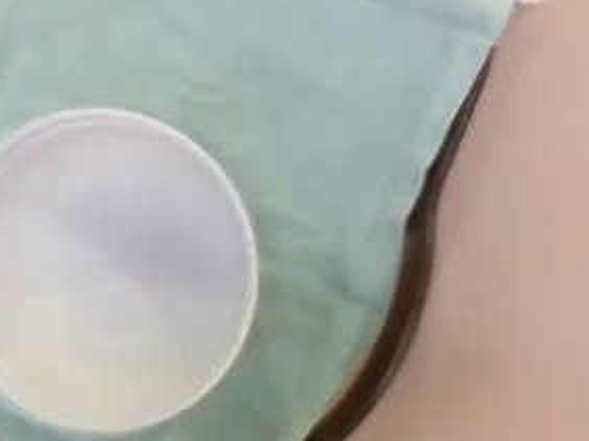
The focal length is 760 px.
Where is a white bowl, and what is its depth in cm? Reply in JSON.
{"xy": [101, 253], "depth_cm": 30.6}
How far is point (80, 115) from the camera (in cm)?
26.6
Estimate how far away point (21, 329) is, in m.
0.288
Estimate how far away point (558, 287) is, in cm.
28.4
